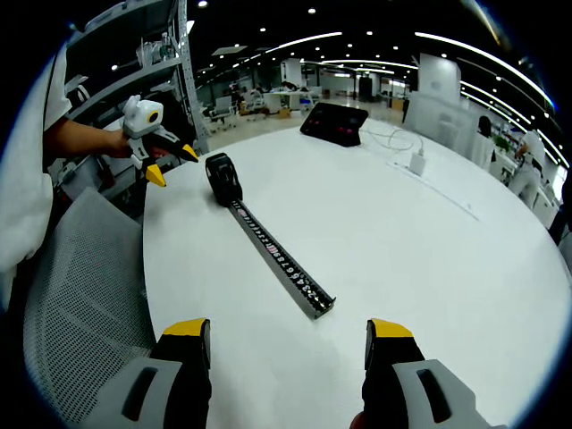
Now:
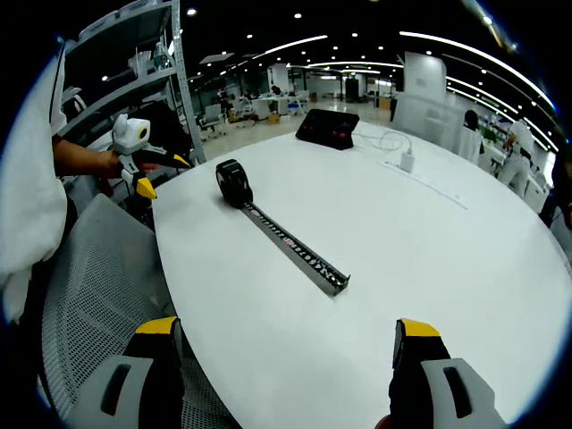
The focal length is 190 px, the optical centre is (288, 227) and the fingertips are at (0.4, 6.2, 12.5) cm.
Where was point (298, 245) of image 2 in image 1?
[282, 254]
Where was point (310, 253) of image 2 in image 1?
[294, 265]
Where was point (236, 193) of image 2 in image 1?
[224, 190]
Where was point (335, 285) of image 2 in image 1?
[317, 307]
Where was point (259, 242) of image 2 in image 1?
[243, 245]
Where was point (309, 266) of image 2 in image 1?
[290, 281]
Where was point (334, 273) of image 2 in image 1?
[318, 293]
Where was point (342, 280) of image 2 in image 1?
[327, 301]
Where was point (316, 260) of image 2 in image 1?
[300, 274]
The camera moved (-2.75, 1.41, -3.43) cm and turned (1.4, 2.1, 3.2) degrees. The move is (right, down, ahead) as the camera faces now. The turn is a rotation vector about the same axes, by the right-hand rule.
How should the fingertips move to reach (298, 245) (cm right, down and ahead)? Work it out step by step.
Same point in image 1: (282, 254)
Lens distortion: small
Without the rotation = (282, 254) rotated by (-1.4, -2.1, -3.2) degrees = (277, 259)
Disparity in x = 277 - 298 = -21 px
Pixels from centre = 277 - 288 = -11 px
Depth = (focal length * move right - pixels from centre * move ahead) / disparity = (190 * (-2.75) - (-11) * (-3.43)) / (-21) = (-522.5 - 37.73) / (-21) = -560.23 / (-21) = 26.7 cm
Right of the camera = (x - centre x) * depth / focal length = (298 - 288) * 26.7 / 190 = 1.4 cm
Down from the camera = (y - centre y) * depth / focal length = (245 - 227) * 26.7 / 190 = 2.5 cm
Offset = (right, down, depth) - fingertips = (1.4, 2.5, 26.7) - (0.4, 6.2, 12.5) = (1.0, -3.7, 14.2) cm
If I closed now, would that point be between the fingertips? no
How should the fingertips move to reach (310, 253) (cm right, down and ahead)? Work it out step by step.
Same point in image 1: (294, 265)
Lens distortion: small
Without the rotation = (294, 265) rotated by (-1.4, -2.1, -3.2) degrees = (289, 270)
Disparity in x = 289 - 310 = -21 px
Pixels from centre = 289 - 288 = 1 px
Depth = (focal length * move right - pixels from centre * move ahead) / disparity = (190 * (-2.75) - 1 * (-3.43)) / (-21) = (-522.5 - (-3.43)) / (-21) = -519.07 / (-21) = 24.7 cm
Right of the camera = (x - centre x) * depth / focal length = (310 - 288) * 24.7 / 190 = 2.9 cm
Down from the camera = (y - centre y) * depth / focal length = (253 - 227) * 24.7 / 190 = 3.4 cm
Offset = (right, down, depth) - fingertips = (2.9, 3.4, 24.7) - (0.4, 6.2, 12.5) = (2.5, -2.8, 12.2) cm
If I closed now, would that point be between the fingertips? no
